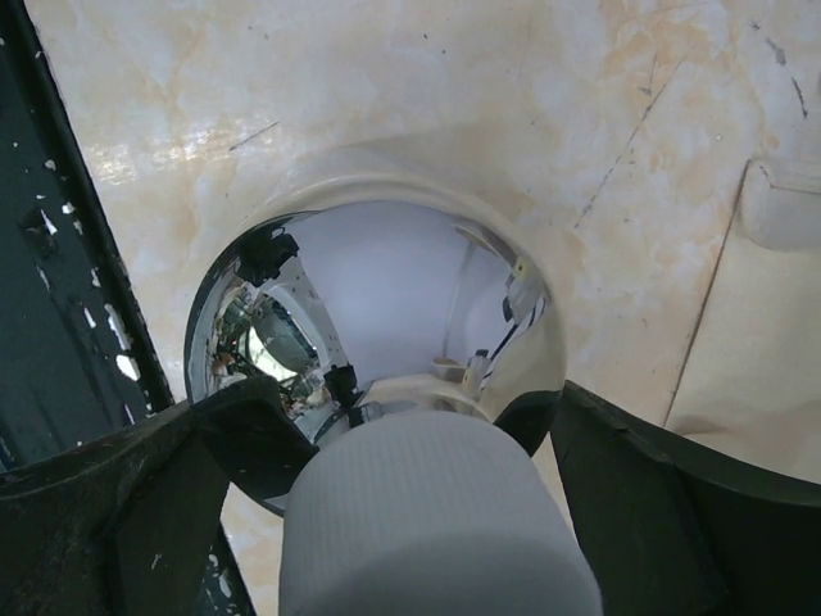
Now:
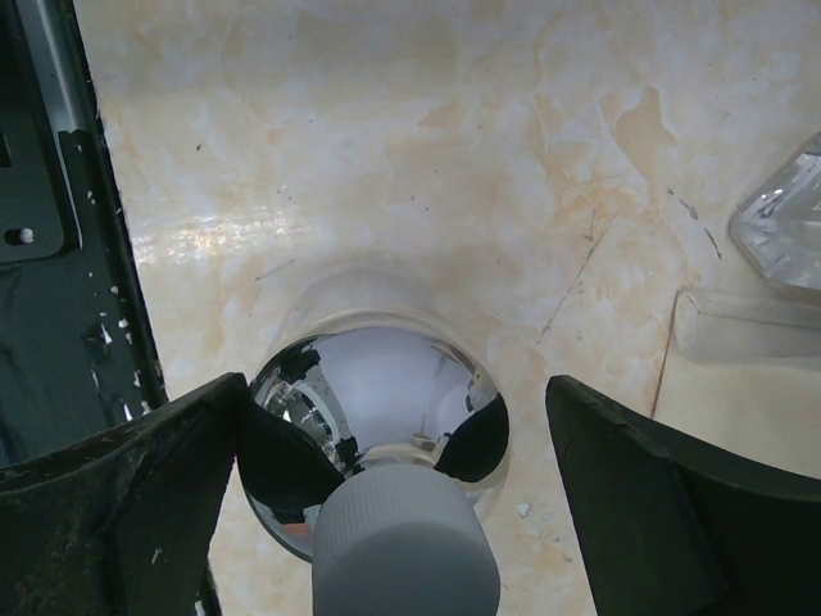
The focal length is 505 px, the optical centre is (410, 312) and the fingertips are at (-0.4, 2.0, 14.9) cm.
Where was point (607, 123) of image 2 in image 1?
out of view
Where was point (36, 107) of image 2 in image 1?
out of view
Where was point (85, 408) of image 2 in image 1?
[36, 314]
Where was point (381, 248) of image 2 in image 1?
[387, 106]
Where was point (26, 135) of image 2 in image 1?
out of view
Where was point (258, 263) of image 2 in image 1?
[231, 127]
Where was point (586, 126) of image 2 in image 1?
out of view
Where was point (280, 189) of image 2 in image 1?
[252, 24]
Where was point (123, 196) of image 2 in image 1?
[42, 35]
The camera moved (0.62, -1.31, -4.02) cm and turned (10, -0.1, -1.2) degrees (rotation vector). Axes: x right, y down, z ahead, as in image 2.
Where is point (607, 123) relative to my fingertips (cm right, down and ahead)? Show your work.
Match in image 1: out of view, so can't triangulate
Depth by eye ≈ 23.8 cm
Right of the camera = (x - centre x) × depth / focal length = (607 - 410) × 23.8 / 505 = 9.3 cm
Down from the camera = (y - centre y) × depth / focal length = (123 - 312) × 23.8 / 505 = -8.9 cm
From the fingertips = (right, down, depth) - fingertips = (9.3, -8.9, 23.8) - (-0.4, 2.0, 14.9) = (9.7, -10.9, 8.9) cm
If I closed now, would that point be between the fingertips? no
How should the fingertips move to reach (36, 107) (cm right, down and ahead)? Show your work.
Match in image 1: out of view, so can't triangulate
Depth by eye ≈ 19.8 cm
Right of the camera ≈ -14.9 cm
Down from the camera ≈ -8.2 cm
From the fingertips = (right, down, depth) - fingertips = (-14.9, -8.2, 19.8) - (-0.4, 2.0, 14.9) = (-14.5, -10.2, 4.9) cm
If I closed now, would that point be between the fingertips? no
